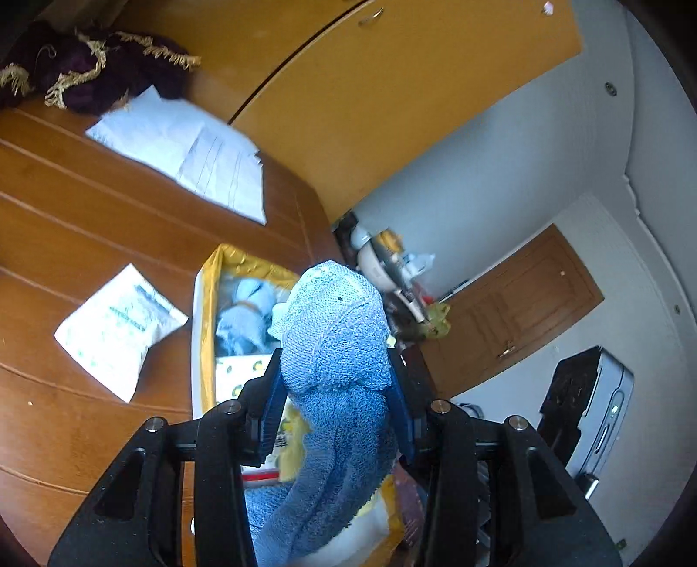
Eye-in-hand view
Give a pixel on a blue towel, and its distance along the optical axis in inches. (x=336, y=349), 4.3 in
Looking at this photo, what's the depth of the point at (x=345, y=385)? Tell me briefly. The point at (x=345, y=385) appears at a camera distance of 4.2 in.
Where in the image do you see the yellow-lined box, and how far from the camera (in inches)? (x=209, y=279), 7.1 in
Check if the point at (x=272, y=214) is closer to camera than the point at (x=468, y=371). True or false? true
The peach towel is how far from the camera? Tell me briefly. I can't tell, because I don't see any peach towel.
